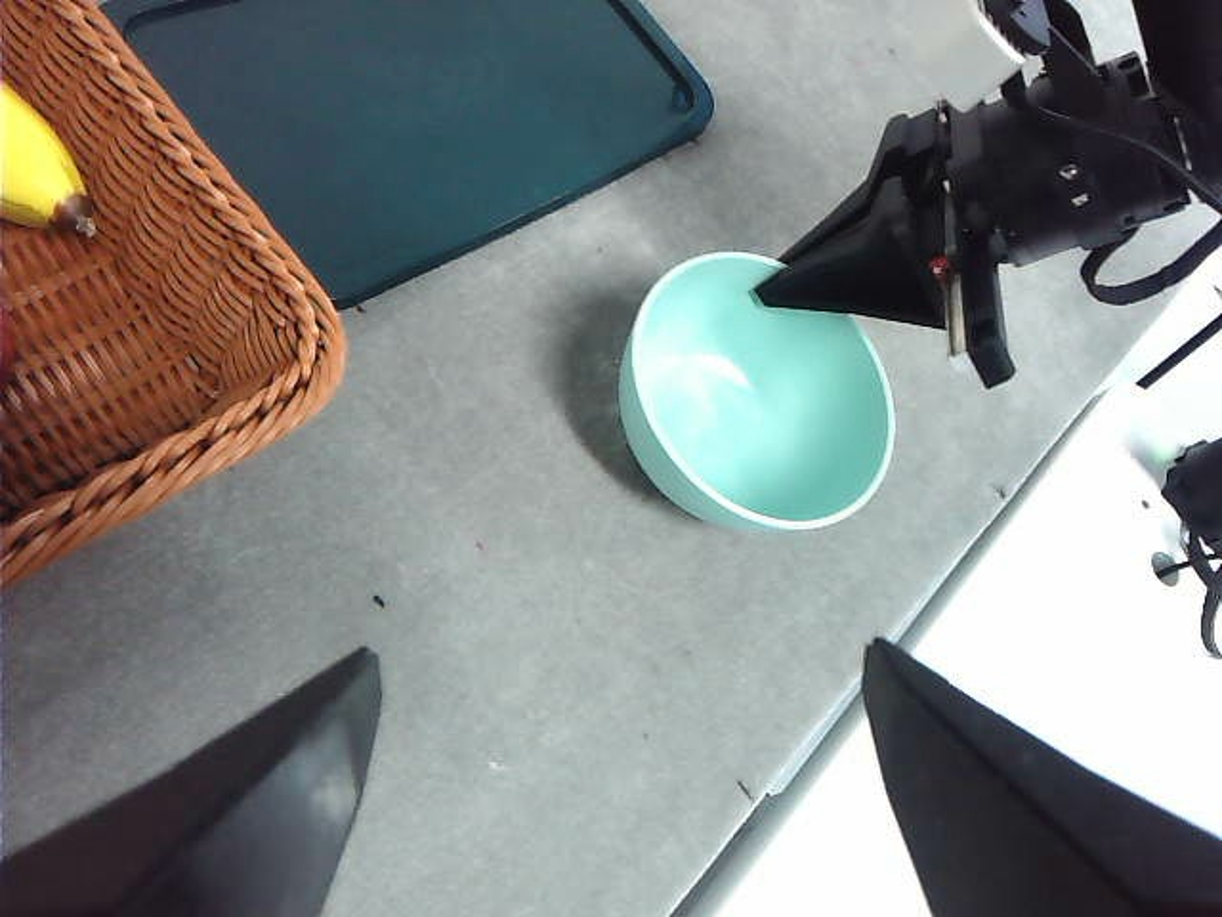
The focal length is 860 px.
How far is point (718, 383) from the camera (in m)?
0.414
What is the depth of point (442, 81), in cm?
41.4
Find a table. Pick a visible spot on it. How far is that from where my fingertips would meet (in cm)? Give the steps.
Where the fingertips would meet: pixel (632, 668), depth ≈ 12.3 cm
Table: pixel (535, 631), depth ≈ 33.3 cm
Ahead = object depth - fingertip depth = 33.3 - 12.3 = 21.0 cm
Right of the fingertips ≈ -3.6 cm
Down from the fingertips ≈ 3.6 cm
Straight-line distance = sqrt(ahead^2 + right^2 + down^2) = sqrt(21.0^2 + (-3.6)^2 + 3.6^2) = 21.6 cm
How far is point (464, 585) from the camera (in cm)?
32.9
